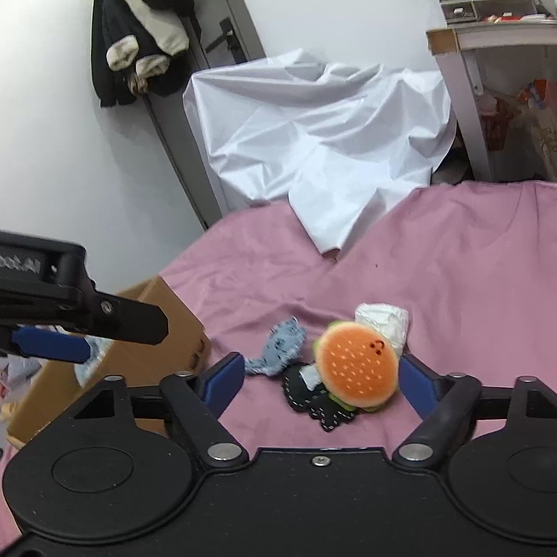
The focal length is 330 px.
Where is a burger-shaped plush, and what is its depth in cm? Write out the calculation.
Position in the image: (356, 362)
Edge pixels: (319, 339), (394, 390)
Size in pixels = √((394 - 319)² + (390 - 339)²) = 91 px
Actual size ≈ 5.8 cm
Distance = focal length × actual size / size in pixels = 330 × 5.8 / 91 = 21.0 cm
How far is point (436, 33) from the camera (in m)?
0.328
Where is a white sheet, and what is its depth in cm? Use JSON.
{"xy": [339, 140], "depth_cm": 60.3}
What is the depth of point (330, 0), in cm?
69.4
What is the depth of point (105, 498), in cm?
3.6
